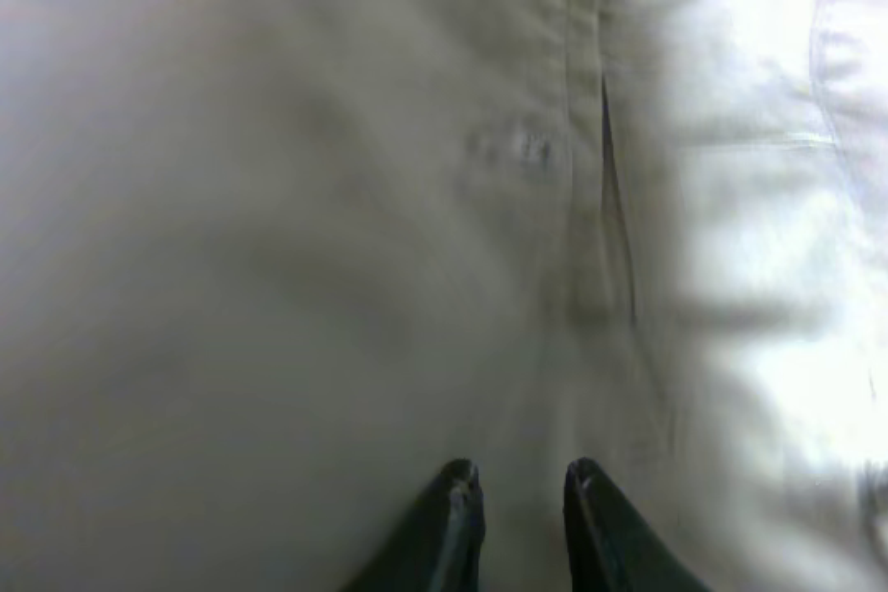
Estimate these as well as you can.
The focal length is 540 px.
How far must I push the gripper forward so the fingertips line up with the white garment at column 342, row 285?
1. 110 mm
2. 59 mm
1
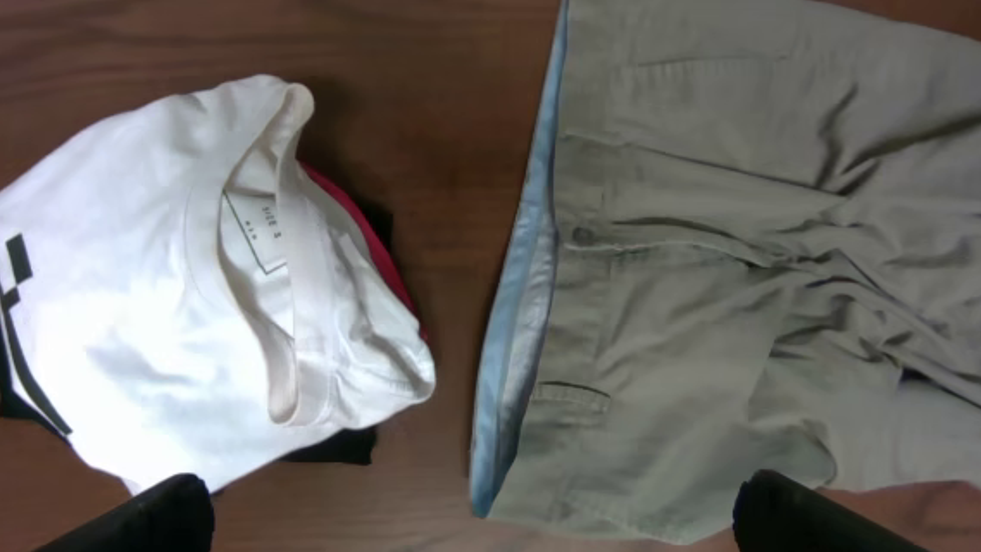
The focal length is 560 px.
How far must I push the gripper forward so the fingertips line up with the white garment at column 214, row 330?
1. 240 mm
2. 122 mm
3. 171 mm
3
